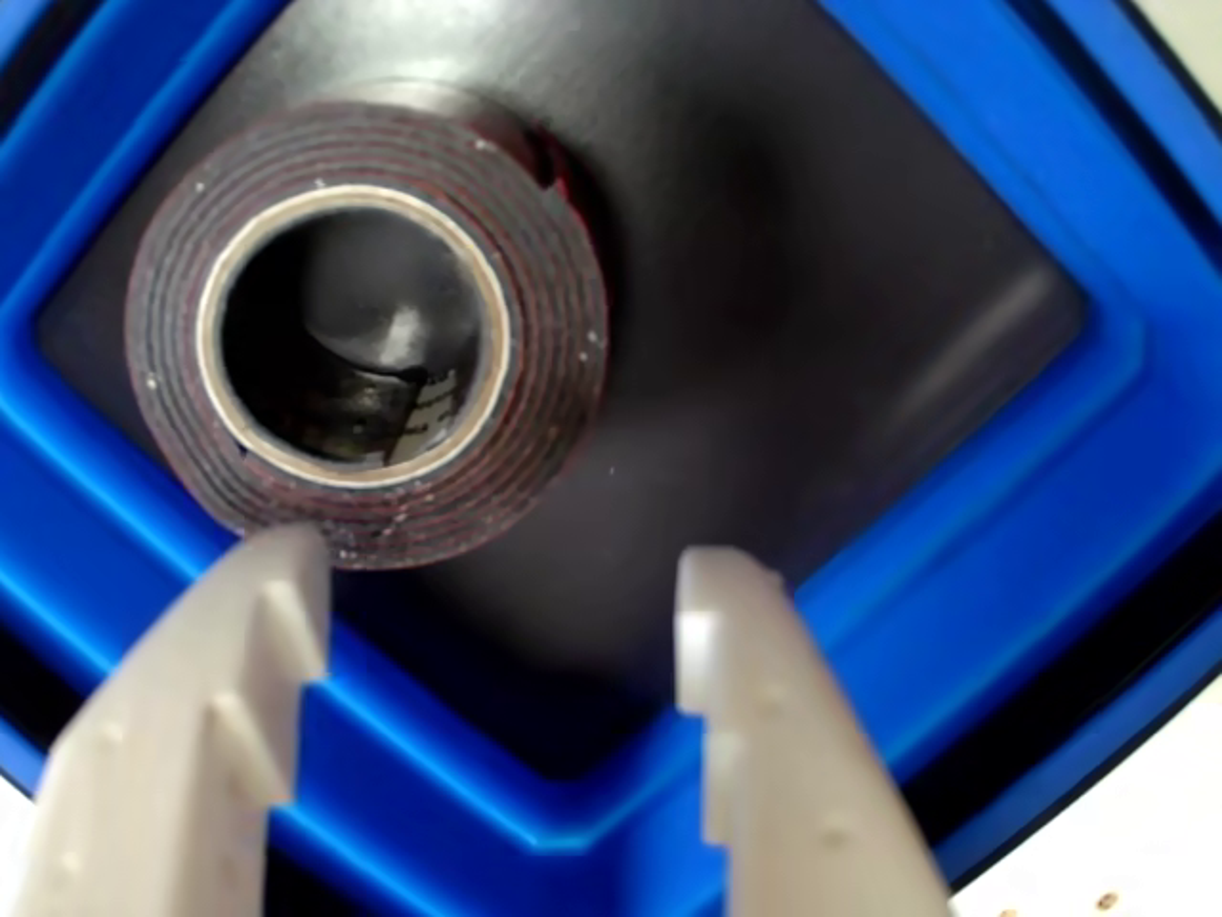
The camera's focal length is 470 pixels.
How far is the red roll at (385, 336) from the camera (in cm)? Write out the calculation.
True size: about 11.5 cm
Opposite edges: (140, 246), (593, 413)
Size in the image = sqrt((593 - 140)^2 + (413 - 246)^2) = 483 px
Distance = focal length * true size / size in the image = 470 * 11.5 / 483 = 11.2 cm
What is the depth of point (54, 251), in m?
0.14
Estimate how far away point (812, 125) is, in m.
0.13
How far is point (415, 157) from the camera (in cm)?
10.5
